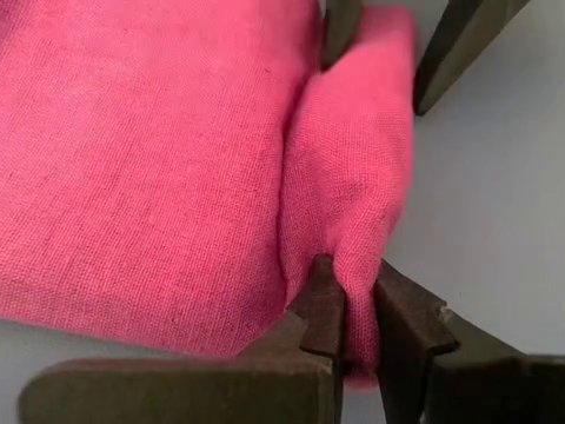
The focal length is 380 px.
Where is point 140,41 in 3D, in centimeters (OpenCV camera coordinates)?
(-5.3, -6.4, 14.8)

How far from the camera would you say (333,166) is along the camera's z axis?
0.110m

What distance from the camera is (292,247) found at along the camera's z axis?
0.384ft

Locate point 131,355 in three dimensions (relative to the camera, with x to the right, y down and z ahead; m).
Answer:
(-0.045, 0.043, 0.117)

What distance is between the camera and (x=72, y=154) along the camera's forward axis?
5.07 inches

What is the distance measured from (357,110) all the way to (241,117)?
1.69 inches

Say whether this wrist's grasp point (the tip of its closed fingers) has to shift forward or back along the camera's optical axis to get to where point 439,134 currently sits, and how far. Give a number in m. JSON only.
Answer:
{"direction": "forward", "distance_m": 0.028}

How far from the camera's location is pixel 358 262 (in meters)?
0.091

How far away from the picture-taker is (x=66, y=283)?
0.112 m

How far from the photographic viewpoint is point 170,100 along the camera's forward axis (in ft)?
0.458

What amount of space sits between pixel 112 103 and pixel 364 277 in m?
0.107

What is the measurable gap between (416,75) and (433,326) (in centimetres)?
10.2

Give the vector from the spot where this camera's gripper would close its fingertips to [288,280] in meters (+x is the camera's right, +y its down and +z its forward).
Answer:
(-0.017, 0.001, 0.009)

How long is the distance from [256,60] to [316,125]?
0.044 meters

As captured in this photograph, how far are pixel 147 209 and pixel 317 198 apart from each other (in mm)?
53

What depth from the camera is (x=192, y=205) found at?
124 millimetres

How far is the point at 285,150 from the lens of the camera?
0.131 meters

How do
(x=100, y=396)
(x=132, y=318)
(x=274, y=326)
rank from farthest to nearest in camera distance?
(x=132, y=318) > (x=274, y=326) > (x=100, y=396)

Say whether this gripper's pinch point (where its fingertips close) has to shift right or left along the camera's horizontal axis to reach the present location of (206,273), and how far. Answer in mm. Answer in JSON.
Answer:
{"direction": "left", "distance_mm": 42}

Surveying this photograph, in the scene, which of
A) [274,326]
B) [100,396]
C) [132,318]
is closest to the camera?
[100,396]

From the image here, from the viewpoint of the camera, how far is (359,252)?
0.093 metres

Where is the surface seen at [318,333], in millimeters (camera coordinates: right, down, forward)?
(6, 20, 63)

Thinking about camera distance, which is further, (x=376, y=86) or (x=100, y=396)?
(x=376, y=86)

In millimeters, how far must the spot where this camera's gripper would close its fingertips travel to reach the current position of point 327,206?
23

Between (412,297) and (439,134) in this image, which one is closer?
(412,297)

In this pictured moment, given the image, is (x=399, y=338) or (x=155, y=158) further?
(x=155, y=158)

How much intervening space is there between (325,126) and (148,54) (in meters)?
0.076
